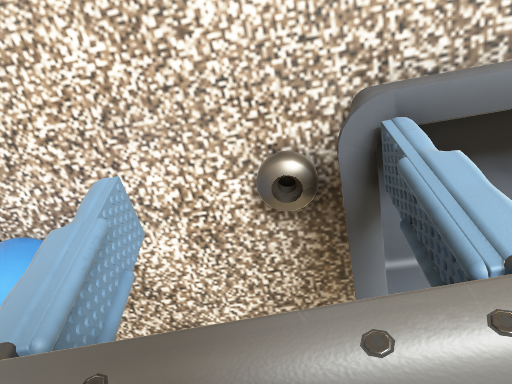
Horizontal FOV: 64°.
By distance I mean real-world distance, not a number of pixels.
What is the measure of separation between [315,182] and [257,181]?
0.096ft

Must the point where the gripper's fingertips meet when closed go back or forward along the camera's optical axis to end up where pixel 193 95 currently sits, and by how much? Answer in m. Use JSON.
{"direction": "forward", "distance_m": 0.048}

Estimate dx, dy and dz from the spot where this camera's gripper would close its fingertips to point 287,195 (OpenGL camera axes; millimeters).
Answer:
(17, -6, -60)

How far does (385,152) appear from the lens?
0.143 metres

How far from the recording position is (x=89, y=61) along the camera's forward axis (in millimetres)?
198

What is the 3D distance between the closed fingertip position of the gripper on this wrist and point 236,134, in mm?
63

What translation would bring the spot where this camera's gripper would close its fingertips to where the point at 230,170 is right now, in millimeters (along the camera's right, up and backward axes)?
(-13, 8, -67)

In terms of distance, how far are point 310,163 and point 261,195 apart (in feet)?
0.098

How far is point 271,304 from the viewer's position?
264mm

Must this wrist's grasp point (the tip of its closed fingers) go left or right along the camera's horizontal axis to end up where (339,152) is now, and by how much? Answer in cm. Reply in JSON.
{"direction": "right", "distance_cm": 3.2}

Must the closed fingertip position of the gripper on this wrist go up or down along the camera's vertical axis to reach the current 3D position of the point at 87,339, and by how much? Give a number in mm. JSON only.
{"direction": "down", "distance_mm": 43}

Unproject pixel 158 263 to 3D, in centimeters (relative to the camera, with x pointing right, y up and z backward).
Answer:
(-6.0, -4.4, -25.4)

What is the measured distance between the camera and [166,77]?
19.9 cm

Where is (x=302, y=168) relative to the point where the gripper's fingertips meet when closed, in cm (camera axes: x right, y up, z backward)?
(2.4, 0.8, -4.8)

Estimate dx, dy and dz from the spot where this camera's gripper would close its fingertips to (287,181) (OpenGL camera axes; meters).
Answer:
(0.018, 0.002, -0.067)

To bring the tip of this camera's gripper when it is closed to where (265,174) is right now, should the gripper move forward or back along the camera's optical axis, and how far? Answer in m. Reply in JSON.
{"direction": "forward", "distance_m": 0.051}

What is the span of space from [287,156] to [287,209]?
2.9cm

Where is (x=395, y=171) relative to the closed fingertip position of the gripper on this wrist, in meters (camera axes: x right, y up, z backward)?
(0.046, 0.003, 0.022)

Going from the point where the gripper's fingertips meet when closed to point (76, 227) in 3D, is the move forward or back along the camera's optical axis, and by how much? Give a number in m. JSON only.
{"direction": "back", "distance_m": 0.030}

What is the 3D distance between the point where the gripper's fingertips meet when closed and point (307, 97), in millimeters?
66
